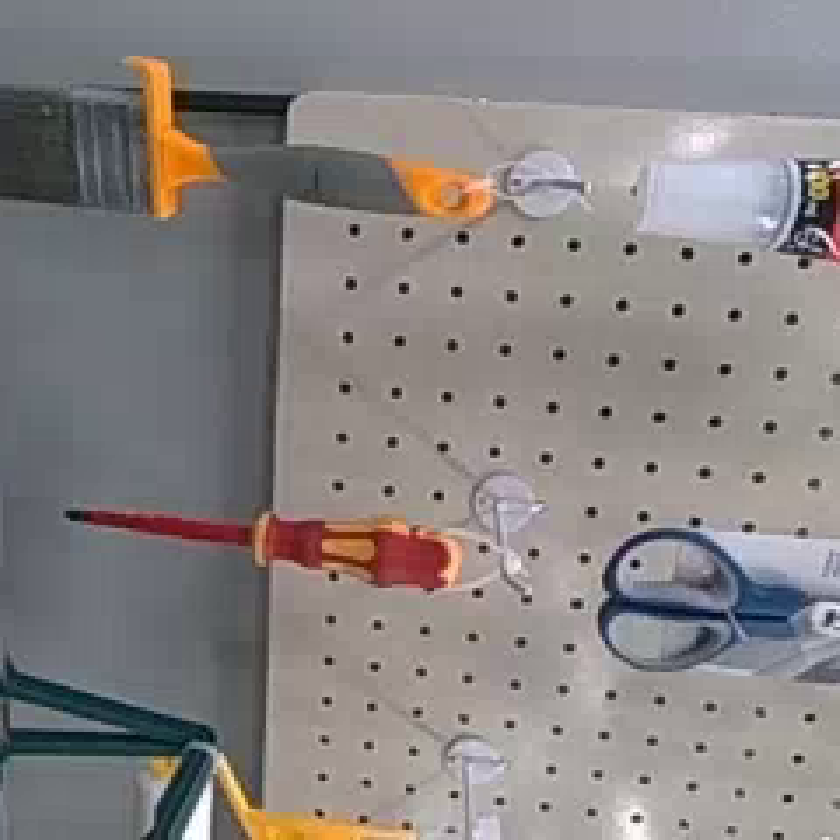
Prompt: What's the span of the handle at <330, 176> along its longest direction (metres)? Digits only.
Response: 0.128

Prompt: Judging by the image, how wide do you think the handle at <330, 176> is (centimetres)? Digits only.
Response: 2.4

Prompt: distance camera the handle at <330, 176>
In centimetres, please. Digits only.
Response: 33.5

